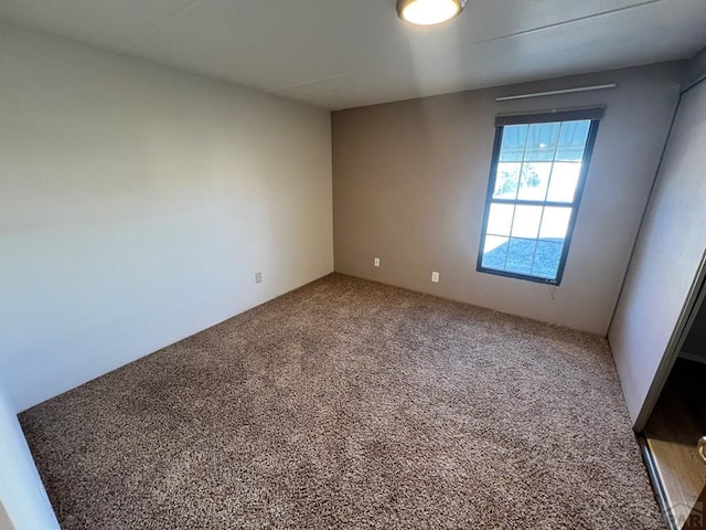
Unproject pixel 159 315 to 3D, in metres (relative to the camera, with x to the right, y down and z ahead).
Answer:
(-1.65, 0.43, 2.53)

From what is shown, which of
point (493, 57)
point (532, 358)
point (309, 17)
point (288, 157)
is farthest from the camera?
point (288, 157)

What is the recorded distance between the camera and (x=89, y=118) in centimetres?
194

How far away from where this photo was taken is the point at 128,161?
7.09ft

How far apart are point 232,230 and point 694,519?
127 inches

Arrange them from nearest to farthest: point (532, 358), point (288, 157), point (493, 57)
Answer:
point (493, 57) < point (532, 358) < point (288, 157)

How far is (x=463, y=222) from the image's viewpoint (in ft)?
10.5

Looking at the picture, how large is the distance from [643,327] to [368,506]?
2053 millimetres

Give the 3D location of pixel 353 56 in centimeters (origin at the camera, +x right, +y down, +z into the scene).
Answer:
(0, -141, 202)

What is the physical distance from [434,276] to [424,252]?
31 centimetres

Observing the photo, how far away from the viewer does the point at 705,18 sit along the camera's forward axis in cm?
152

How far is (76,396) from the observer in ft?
6.73

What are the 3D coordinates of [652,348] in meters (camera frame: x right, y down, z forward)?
(1.77, 0.49, 1.76)

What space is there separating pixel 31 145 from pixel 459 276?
3.60 m

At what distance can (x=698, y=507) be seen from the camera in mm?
758

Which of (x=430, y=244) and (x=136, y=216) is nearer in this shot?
(x=136, y=216)

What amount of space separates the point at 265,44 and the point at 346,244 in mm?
2619

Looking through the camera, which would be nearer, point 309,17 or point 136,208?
point 309,17

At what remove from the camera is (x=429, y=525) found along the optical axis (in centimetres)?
131

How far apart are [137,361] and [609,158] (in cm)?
416

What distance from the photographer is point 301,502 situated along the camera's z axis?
4.57ft

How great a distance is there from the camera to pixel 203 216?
269 cm
